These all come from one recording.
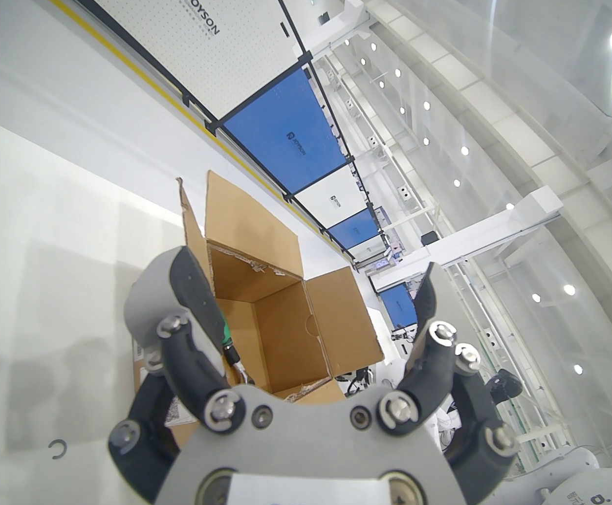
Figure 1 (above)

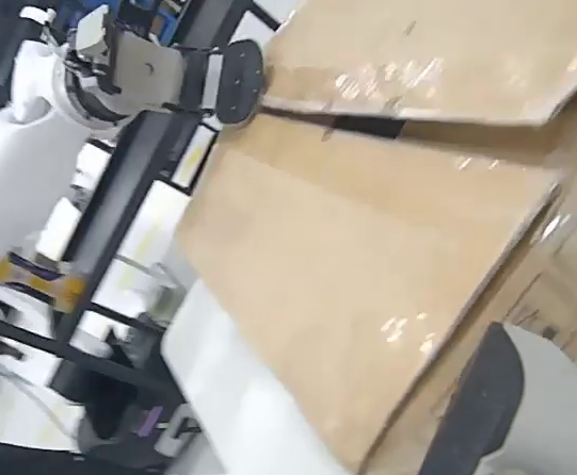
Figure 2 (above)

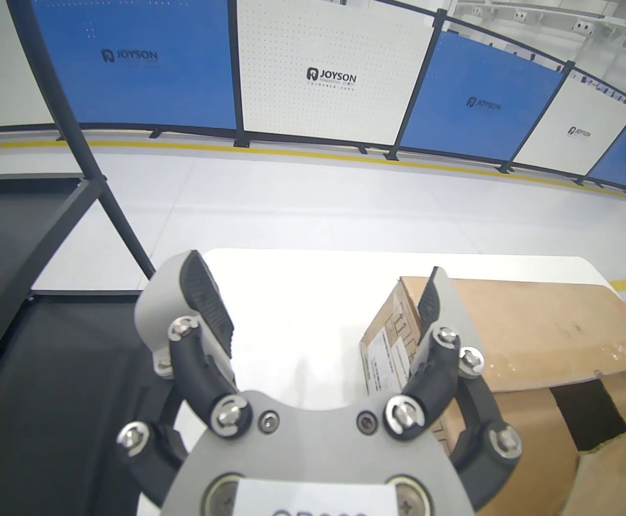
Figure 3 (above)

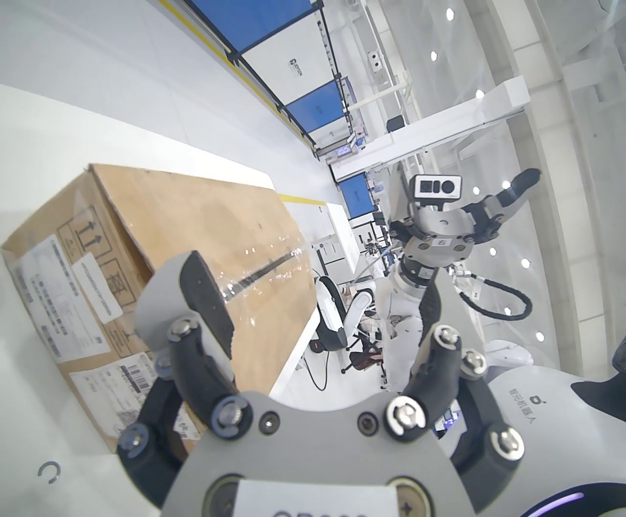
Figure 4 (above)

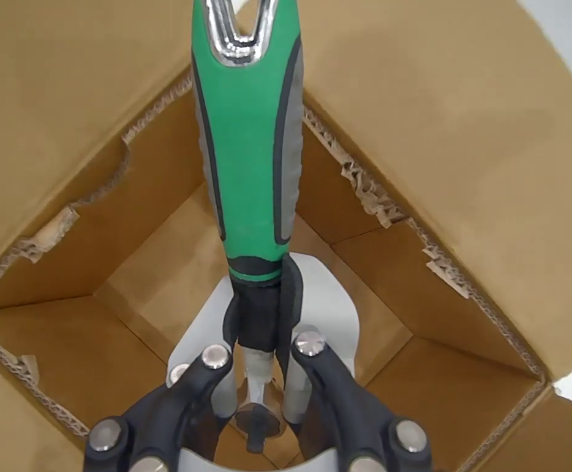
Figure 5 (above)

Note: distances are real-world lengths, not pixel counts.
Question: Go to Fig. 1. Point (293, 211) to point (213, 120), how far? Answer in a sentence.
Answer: They're about 5.4 ft apart.

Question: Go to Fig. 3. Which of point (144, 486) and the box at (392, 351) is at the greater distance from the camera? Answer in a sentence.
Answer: That would be the box at (392, 351).

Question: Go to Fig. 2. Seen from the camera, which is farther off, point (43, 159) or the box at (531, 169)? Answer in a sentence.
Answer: That would be point (43, 159).

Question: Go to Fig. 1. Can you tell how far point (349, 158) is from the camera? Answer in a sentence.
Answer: I'd say 10.3 ft.

